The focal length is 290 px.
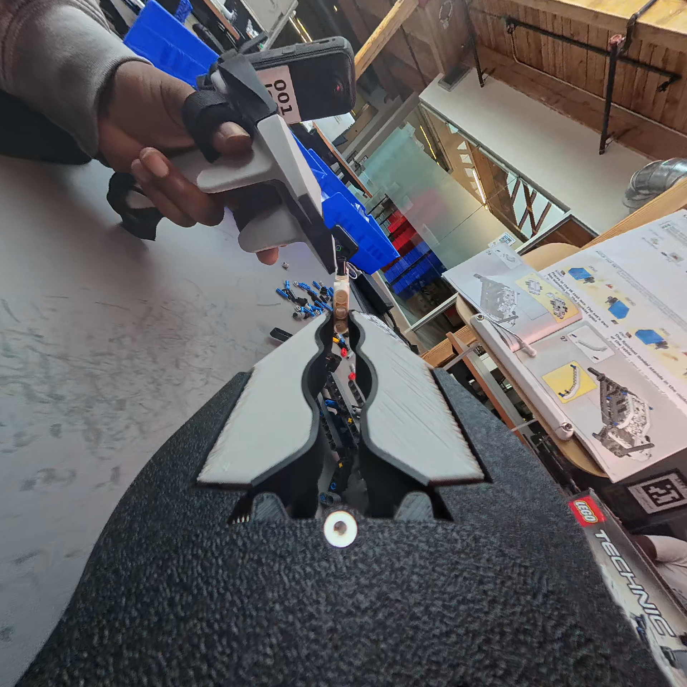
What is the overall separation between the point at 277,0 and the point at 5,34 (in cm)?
243.7

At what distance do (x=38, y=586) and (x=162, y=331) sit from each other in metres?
0.137

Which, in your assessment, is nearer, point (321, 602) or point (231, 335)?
point (321, 602)

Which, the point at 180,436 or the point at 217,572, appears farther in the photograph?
the point at 180,436

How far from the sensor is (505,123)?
4.256 metres

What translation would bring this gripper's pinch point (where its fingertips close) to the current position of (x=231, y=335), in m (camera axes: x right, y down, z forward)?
(-0.097, 0.008, 0.096)

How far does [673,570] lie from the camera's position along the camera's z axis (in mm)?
1581

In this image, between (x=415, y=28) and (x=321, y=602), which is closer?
(x=321, y=602)

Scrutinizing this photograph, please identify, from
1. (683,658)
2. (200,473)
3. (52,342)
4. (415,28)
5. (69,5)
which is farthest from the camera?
(415,28)

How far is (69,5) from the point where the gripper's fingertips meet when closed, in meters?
0.269

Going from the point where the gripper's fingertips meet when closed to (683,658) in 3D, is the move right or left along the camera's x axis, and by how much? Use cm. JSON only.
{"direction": "right", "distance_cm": 29.3}

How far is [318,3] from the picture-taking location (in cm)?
464.9

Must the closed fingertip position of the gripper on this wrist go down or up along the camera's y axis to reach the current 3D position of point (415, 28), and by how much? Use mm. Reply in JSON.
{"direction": "up", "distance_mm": 5295}

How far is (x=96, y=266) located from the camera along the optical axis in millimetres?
190

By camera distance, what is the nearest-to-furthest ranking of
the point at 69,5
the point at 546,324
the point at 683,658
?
1. the point at 69,5
2. the point at 683,658
3. the point at 546,324

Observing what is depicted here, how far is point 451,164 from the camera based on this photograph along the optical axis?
4.931 metres

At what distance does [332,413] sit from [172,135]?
23.6 cm

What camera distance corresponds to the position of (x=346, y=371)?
0.373 m

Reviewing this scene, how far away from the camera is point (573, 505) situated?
36.5cm

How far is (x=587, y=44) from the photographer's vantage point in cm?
320.5

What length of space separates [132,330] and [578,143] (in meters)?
5.265

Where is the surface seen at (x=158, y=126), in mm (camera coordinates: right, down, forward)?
(-124, -145, 193)

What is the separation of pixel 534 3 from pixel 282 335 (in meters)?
4.998

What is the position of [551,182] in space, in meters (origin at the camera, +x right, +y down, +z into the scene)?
(2.676, -2.077, 3.714)

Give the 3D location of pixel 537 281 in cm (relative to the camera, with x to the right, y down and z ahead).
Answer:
(32.3, -10.4, 48.1)

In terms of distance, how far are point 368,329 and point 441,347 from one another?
273.3 cm

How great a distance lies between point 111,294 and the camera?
0.613ft
